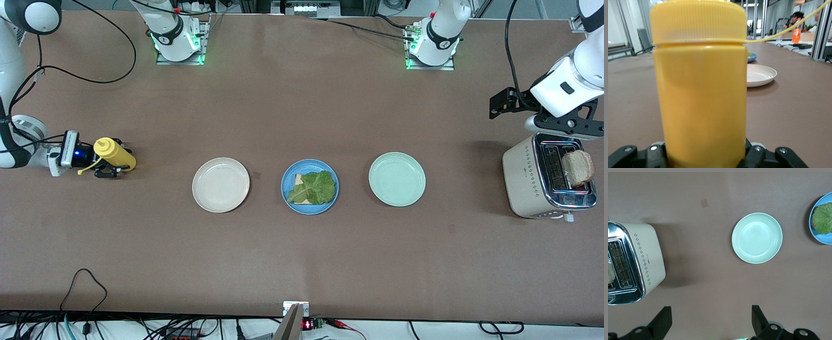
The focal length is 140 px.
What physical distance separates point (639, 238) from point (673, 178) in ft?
0.866

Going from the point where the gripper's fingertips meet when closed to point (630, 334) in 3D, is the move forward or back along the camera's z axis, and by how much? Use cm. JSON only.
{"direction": "back", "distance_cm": 6.4}

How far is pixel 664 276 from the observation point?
557 millimetres

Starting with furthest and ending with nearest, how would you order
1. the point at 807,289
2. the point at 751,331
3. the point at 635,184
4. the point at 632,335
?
the point at 751,331, the point at 807,289, the point at 635,184, the point at 632,335

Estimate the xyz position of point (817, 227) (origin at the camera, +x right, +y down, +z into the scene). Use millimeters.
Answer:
(373, -114, 519)

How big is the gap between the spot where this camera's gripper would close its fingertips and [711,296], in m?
0.460

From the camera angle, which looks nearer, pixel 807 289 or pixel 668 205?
pixel 668 205

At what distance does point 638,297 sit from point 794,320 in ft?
2.189

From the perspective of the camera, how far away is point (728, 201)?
522mm

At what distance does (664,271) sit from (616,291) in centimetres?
17.3

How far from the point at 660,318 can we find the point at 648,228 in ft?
1.479

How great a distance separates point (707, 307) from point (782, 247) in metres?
0.423

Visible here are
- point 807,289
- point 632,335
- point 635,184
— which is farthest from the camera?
point 807,289

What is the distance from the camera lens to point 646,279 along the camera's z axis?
1.396ft

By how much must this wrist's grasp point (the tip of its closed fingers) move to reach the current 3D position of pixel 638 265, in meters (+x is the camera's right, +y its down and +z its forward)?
(-0.234, -0.037, 0.230)

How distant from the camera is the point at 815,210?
1.685 ft

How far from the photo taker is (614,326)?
64.6cm

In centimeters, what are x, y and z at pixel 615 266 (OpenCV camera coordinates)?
(-31.3, 2.8, 39.7)

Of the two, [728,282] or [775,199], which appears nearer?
[775,199]

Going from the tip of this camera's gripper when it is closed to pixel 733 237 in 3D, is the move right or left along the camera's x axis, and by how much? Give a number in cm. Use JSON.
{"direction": "right", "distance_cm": 5.9}

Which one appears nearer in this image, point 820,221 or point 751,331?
point 820,221

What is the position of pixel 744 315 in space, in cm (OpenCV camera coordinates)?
(10.8, 26.8, 63.1)

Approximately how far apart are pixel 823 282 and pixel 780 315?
0.239 meters

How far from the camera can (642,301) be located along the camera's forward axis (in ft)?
2.022

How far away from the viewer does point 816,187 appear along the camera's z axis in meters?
0.512

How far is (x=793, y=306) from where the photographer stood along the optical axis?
62.0 cm

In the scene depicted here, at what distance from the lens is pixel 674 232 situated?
0.547 metres
